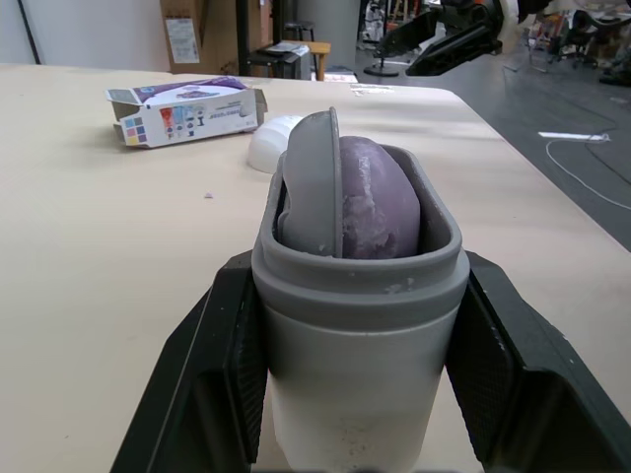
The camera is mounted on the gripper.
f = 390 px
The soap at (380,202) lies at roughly 2.8 in from the camera.
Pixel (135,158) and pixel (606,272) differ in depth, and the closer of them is pixel (606,272).
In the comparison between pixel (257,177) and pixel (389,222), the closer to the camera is pixel (389,222).
